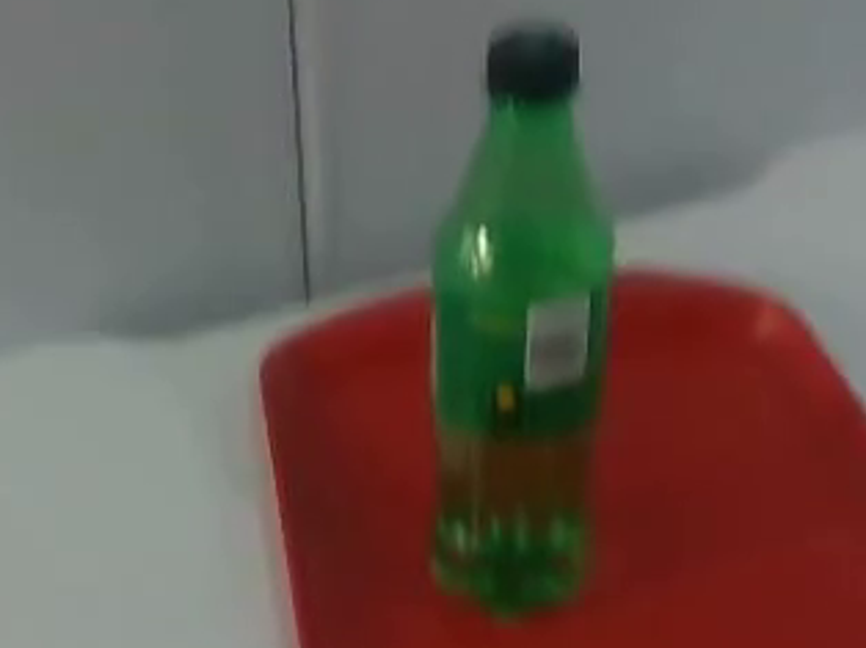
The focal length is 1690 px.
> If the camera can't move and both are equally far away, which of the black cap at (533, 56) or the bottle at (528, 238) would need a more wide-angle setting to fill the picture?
the bottle
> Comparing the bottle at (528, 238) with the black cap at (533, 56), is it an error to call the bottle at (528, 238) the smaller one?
yes
